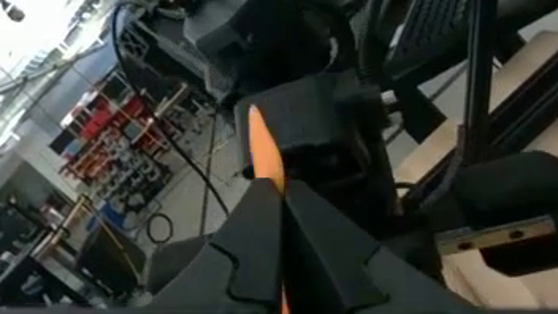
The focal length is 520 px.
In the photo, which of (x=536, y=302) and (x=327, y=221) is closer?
(x=327, y=221)

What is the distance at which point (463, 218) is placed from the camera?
0.738 ft

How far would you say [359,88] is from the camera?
206 millimetres

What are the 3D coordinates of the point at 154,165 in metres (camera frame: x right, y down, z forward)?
(-1.186, 0.080, 4.819)

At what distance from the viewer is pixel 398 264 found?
7.2 cm

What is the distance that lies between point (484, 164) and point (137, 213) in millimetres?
4745

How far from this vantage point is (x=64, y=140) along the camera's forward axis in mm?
4505

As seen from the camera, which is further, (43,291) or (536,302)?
(43,291)

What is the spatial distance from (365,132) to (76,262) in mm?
4463

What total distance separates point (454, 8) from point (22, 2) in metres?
4.315

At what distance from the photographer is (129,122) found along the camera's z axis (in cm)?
472.9

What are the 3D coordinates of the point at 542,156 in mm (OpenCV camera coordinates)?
(105, -1, 216)

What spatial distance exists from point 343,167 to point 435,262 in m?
0.051

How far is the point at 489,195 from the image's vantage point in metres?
0.210

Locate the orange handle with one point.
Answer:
[254, 159]

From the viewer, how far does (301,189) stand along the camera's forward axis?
10.2 cm

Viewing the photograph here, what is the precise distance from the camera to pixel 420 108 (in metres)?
0.938

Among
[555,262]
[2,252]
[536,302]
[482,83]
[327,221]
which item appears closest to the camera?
[327,221]
